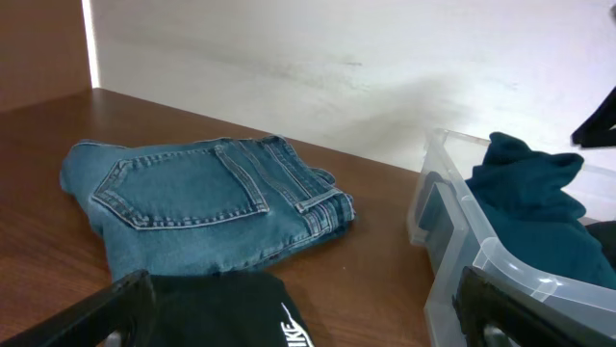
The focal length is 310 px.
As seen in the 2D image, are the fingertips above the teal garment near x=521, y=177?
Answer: No.
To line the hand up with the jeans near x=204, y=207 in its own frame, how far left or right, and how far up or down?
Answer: You'd move 0.104 metres left and 0.094 metres down.
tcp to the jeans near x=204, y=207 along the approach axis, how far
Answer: Still 0.193 metres.
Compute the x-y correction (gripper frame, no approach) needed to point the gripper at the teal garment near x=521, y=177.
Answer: It's 0.209 metres right and 0.065 metres down.
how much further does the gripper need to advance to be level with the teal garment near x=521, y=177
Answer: I'd say 0.202 metres.
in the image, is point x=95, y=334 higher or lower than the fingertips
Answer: In the image, point x=95, y=334 appears lower than the fingertips.
